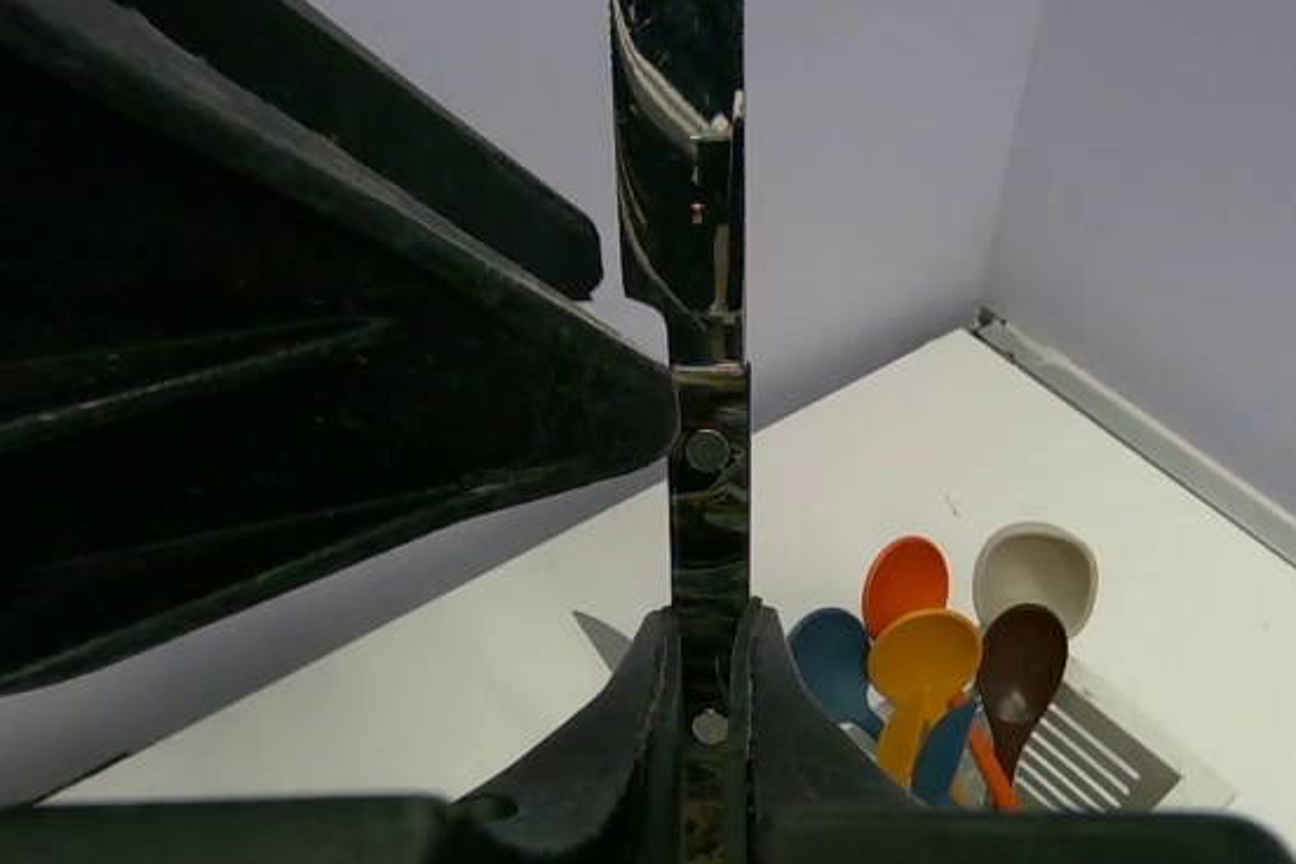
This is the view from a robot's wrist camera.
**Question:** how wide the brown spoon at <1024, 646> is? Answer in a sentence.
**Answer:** The breadth of the brown spoon at <1024, 646> is about 0.028 metres.

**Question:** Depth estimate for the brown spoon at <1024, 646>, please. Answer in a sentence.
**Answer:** The range from the camera to the brown spoon at <1024, 646> is 0.340 metres.

